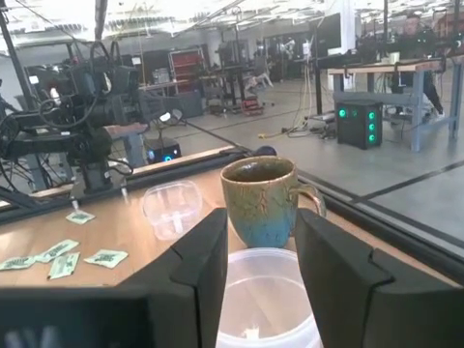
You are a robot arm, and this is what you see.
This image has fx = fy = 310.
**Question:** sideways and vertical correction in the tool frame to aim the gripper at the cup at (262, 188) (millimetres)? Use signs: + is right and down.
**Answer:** (23, 93)

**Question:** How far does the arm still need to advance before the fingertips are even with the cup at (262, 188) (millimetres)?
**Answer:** 249

